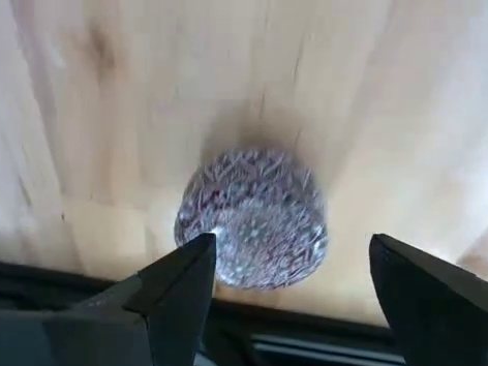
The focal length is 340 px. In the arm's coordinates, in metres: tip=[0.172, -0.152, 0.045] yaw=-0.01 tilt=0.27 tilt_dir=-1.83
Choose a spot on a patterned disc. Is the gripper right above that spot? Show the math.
Patterned disc: pixel (252, 197)
Where the gripper would land: (282, 199)
Offset right in the image ≈ -0.012 m
Offset up in the image ≈ 0.001 m
Image right, in the arm's axes = (cos(yaw), sin(yaw)) = (cos(-0.01), sin(-0.01)) = (1.000, -0.010)
Image up, in the arm's axes = (-sin(yaw), cos(yaw)) = (0.010, 1.000)
Move = offset right × image right + offset up × image up = -0.012 × (1.000, -0.010) + 0.001 × (0.010, 1.000) = (-0.012, 0.001) m
Target = tip + move = (0.172, -0.152) + (-0.012, 0.001) = (0.160, -0.151) m
Distance to move = √((-0.012)² + 0.001²) = 0.012 m
Lined up (within 0.02 m)? 0.012 < 0.02, so yes
